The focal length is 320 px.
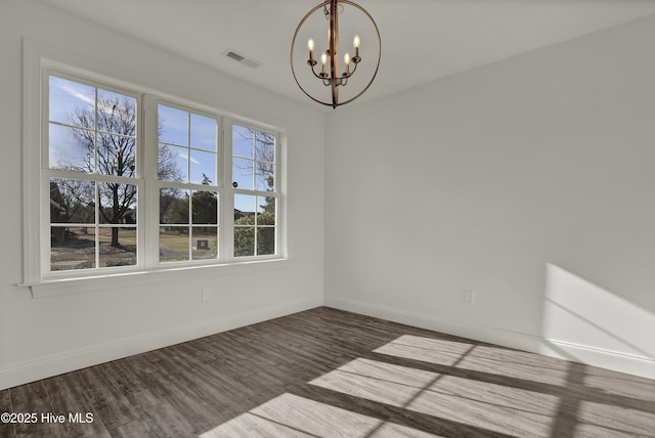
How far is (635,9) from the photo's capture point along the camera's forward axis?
251 centimetres

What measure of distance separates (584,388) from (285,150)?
3787 millimetres

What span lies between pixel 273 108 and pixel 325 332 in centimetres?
278

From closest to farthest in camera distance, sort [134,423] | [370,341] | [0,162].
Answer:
[134,423] < [0,162] < [370,341]

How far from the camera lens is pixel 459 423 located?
194 cm

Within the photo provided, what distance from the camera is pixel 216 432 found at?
185 cm

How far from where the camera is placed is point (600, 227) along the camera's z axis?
2.75m

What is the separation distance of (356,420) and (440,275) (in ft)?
6.80

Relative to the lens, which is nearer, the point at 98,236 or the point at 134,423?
the point at 134,423

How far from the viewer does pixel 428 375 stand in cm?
255

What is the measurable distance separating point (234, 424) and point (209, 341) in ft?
4.80

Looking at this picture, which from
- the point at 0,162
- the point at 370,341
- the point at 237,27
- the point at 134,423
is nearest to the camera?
the point at 134,423

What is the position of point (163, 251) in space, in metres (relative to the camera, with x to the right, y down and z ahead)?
(-1.62, 0.32, 3.16)

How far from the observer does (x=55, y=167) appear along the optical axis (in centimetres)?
259

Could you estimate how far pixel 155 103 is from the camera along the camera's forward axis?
3.09 m

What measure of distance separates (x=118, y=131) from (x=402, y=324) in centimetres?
360

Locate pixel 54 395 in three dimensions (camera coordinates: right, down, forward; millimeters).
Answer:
(-1865, 1207, 2197)

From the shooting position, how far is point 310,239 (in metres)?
4.59

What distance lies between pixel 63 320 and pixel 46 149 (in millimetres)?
1348

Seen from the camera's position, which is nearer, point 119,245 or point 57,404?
point 57,404

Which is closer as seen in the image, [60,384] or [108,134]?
[60,384]

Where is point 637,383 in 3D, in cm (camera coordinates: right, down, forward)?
(237, 126, 246)

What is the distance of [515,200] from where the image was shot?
10.4 feet
